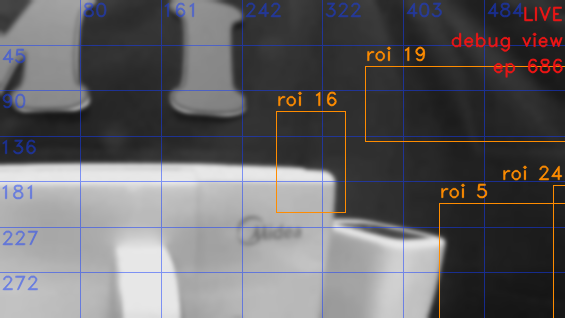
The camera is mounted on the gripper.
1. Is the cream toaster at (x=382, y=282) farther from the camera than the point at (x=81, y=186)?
Yep.
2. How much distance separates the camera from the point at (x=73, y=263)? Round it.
About 0.10 m.
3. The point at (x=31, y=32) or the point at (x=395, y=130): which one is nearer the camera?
The point at (x=31, y=32).
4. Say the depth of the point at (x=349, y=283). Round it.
About 0.40 m.
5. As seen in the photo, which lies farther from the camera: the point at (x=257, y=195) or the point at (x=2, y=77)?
The point at (x=2, y=77).
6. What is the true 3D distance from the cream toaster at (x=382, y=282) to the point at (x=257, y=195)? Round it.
About 0.28 m.
